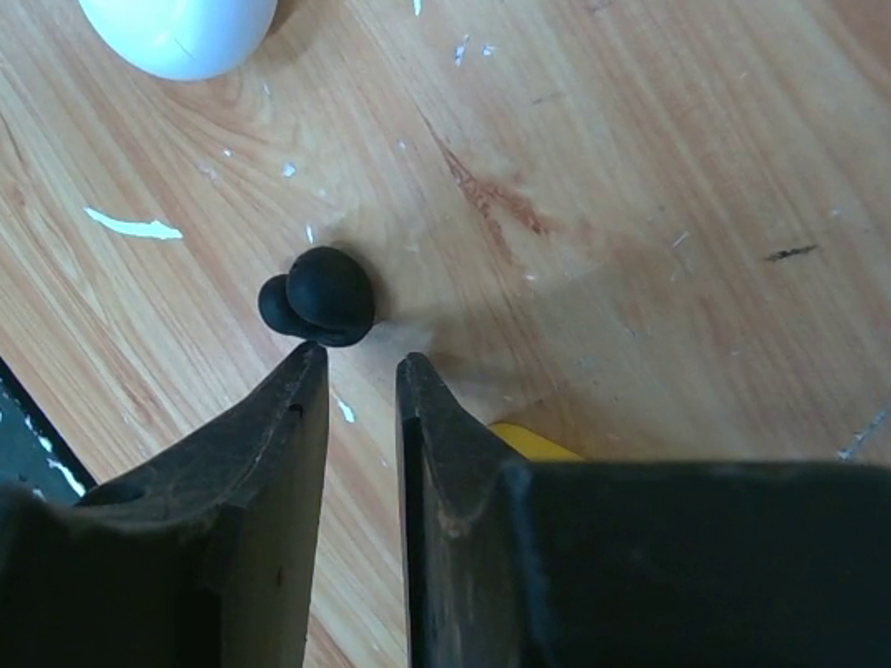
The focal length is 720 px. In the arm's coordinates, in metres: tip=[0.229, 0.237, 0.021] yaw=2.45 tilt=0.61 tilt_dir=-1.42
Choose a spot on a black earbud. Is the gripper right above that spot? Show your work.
Black earbud: pixel (319, 298)
Spot straight below the gripper: (372, 346)
Offset right in the image: about -0.007 m
Offset up in the image: about 0.013 m
Image right, in the arm's axes = (cos(yaw), sin(yaw)) = (cos(2.45), sin(2.45)) = (-0.770, 0.638)
Image up, in the arm's axes = (-sin(yaw), cos(yaw)) = (-0.638, -0.770)
Move = offset right * image right + offset up * image up = -0.007 * (-0.770, 0.638) + 0.013 * (-0.638, -0.770) = (-0.003, -0.014) m
Target = tip + move = (0.229, 0.237) + (-0.003, -0.014) = (0.226, 0.223) m
Length of the move = sqrt((-0.003)^2 + (-0.014)^2) = 0.014 m
Lined up (within 0.02 m)? 0.014 < 0.02, so yes
